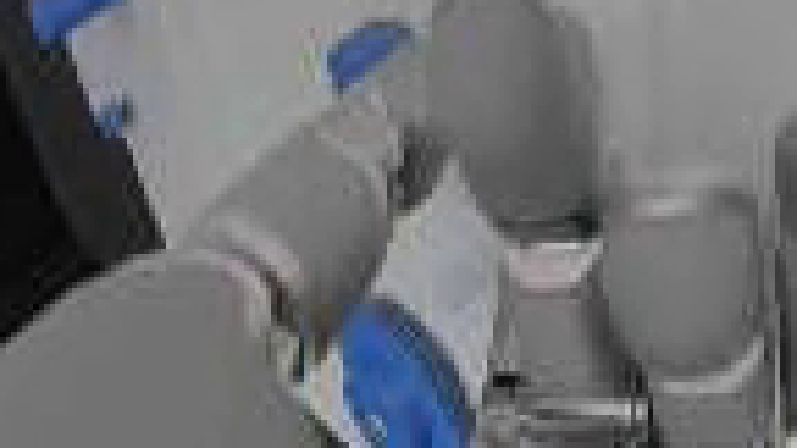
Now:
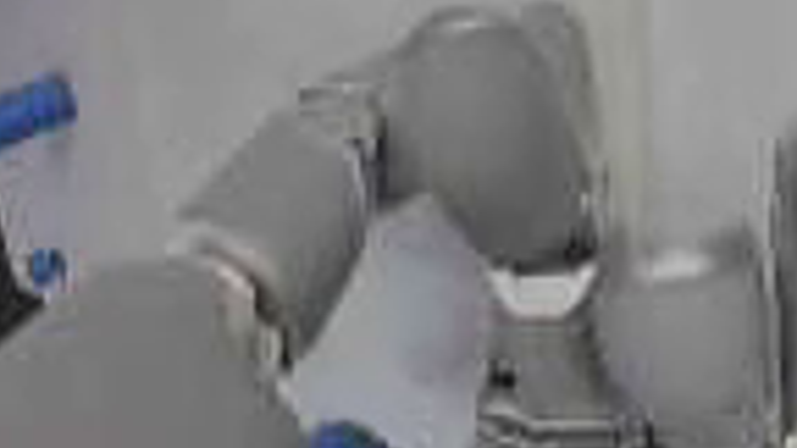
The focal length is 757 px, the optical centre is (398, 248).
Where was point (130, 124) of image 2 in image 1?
[187, 14]
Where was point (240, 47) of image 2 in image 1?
out of view
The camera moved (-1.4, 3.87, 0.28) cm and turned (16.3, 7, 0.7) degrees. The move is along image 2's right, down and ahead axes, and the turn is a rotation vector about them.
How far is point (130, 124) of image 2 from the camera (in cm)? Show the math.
Match in image 1: (187, 14)
Lens distortion: too large to triangulate
Estimated depth ~ 24.5 cm
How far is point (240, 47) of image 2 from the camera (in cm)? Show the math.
Match in image 1: out of view, so can't triangulate
Estimated depth ~ 19.9 cm
